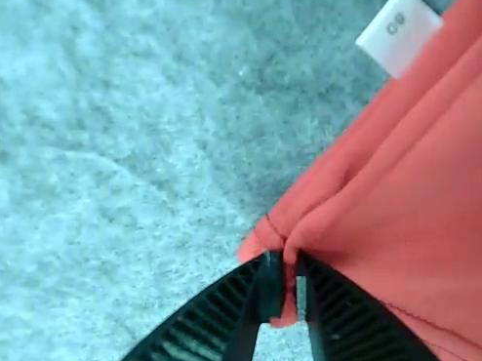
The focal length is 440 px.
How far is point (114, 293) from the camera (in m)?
0.138
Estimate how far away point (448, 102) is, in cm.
10.8
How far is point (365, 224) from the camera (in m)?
0.123
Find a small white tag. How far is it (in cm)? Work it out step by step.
Position in the image: (405, 22)
Edge pixels: (378, 13), (421, 47)
Apparent size = sqrt((421 - 378)**2 + (47 - 13)**2) = 55 px
Physical size ~ 1.3 cm
Distance from the camera = focal length * physical size / apparent size = 440 * 1.3 / 55 = 10.4 cm
